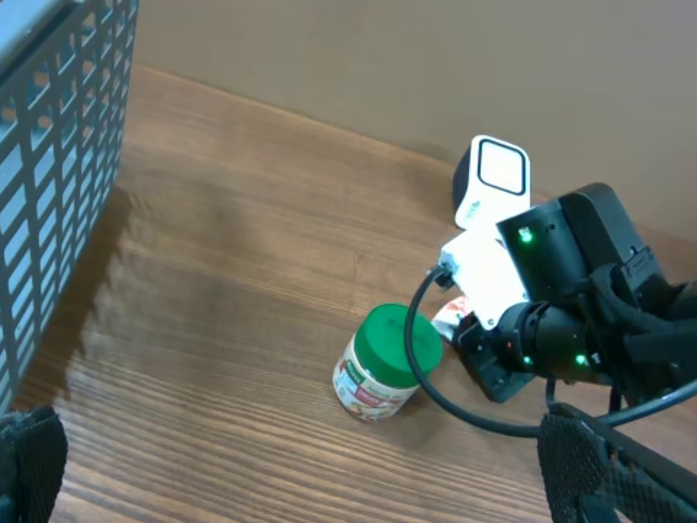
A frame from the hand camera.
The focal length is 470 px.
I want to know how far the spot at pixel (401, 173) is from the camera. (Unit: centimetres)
approximately 71.3 cm
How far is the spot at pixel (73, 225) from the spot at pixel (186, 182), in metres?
approximately 0.223 m
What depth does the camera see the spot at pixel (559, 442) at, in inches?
approximately 3.6 in
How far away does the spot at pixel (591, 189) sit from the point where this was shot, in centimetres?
approximately 30.3 cm
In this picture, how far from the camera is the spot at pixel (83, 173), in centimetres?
approximately 32.3 cm
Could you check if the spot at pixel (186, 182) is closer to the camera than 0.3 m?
nope
